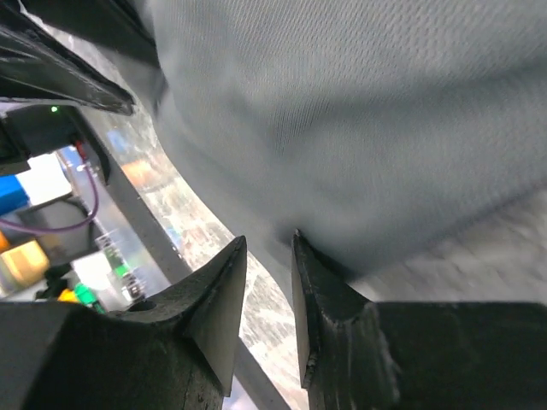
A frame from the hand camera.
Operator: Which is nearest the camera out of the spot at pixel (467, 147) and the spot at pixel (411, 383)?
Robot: spot at pixel (411, 383)
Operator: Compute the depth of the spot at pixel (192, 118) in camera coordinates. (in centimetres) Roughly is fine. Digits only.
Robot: 15
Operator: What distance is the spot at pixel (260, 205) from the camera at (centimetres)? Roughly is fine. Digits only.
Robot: 16
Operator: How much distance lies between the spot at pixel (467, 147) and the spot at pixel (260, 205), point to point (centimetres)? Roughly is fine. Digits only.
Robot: 10
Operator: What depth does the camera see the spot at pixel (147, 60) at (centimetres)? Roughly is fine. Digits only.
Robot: 17
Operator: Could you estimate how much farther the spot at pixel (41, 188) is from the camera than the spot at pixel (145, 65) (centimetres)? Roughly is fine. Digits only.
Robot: 196
